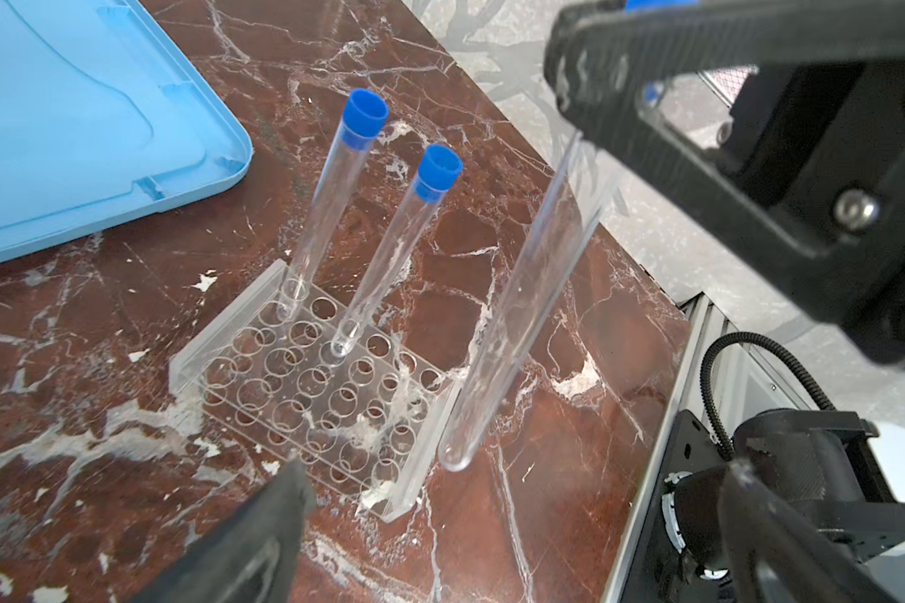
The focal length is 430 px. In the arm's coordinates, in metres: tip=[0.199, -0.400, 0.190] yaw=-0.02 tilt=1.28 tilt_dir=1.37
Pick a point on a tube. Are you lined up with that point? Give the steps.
Tube: at (364, 117)
Where the gripper would land if lowered straight down: (306, 601)
Error right in the image ~ -0.056 m (measured parallel to the ground, though from here the point appears right of the landing spot)
Error up in the image ~ 0.123 m
Image right, in the arm's axes = (cos(yaw), sin(yaw)) = (cos(-0.02), sin(-0.02)) = (1.000, -0.020)
Image up, in the arm's axes = (-sin(yaw), cos(yaw)) = (0.020, 1.000)
Move = error right * image right + error up * image up = -0.056 * (1.000, -0.020) + 0.123 * (0.020, 1.000) = (-0.054, 0.124) m
Target = tip + move = (0.199, -0.400) + (-0.054, 0.124) = (0.145, -0.276) m
Length of the move = sqrt((-0.054)**2 + 0.124**2) = 0.135 m
Lined up (within 0.02 m)? 0.135 >= 0.02, so no
